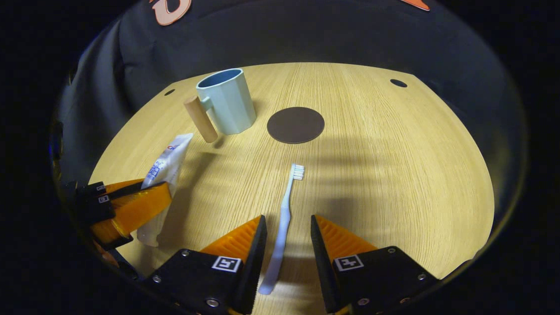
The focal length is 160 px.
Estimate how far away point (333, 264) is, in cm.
6.2
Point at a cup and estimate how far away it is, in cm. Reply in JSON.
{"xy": [223, 101], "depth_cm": 20.3}
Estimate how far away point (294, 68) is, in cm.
42.6
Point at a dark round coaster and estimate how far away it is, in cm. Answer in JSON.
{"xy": [296, 123], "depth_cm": 25.0}
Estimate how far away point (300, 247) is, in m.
0.131
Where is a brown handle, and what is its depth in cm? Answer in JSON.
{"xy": [196, 112], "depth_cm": 17.4}
